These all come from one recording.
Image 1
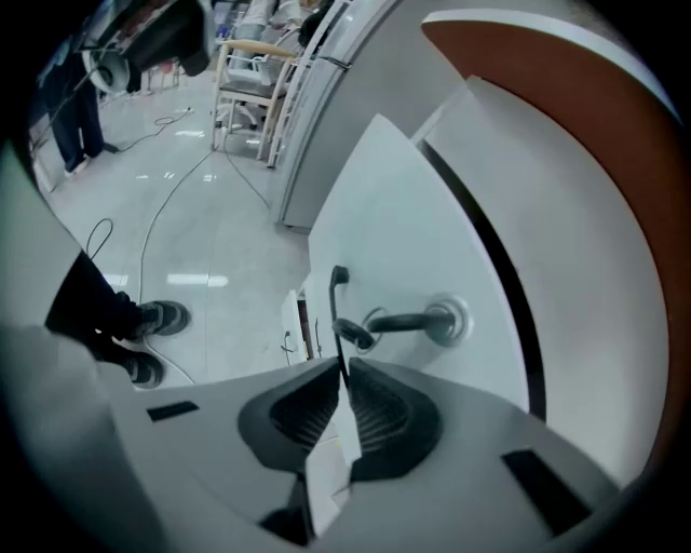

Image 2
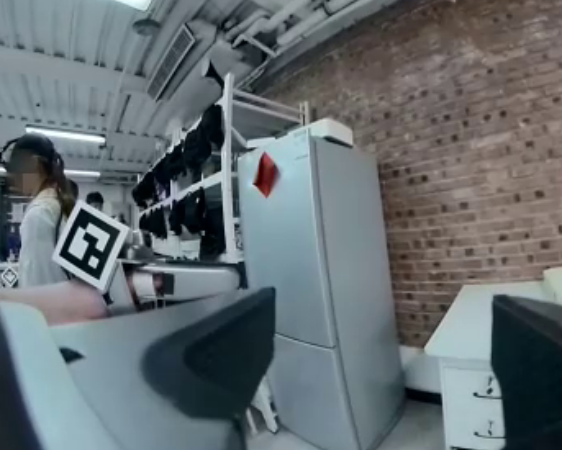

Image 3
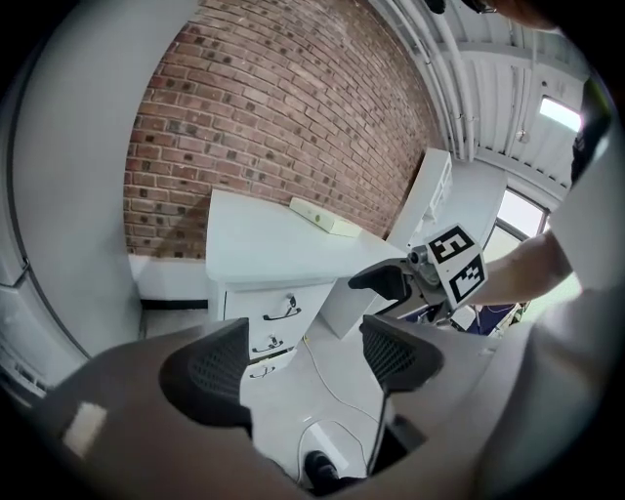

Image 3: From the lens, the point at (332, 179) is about 906 millimetres away.
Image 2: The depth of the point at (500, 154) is 780 millimetres.
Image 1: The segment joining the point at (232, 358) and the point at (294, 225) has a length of 634 millimetres.
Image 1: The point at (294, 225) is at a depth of 766 millimetres.
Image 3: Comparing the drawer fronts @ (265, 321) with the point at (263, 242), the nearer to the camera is the point at (263, 242).
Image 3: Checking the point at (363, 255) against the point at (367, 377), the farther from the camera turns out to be the point at (367, 377).
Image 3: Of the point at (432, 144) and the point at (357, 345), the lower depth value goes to the point at (357, 345).
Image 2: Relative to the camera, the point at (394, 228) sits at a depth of 1277 millimetres.
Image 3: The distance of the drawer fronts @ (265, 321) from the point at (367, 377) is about 916 millimetres.
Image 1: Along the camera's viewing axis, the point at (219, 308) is 501 millimetres out.
